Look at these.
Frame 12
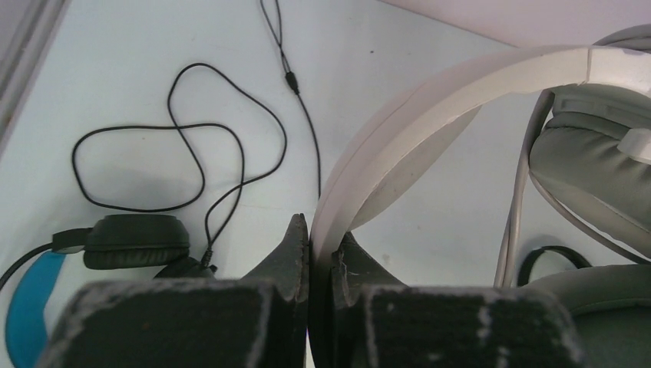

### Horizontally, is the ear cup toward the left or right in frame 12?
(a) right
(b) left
b

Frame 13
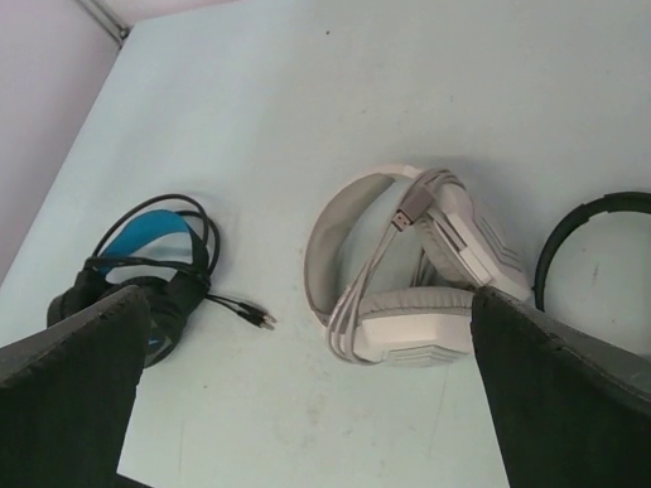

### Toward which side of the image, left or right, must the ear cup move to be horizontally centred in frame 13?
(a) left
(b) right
a

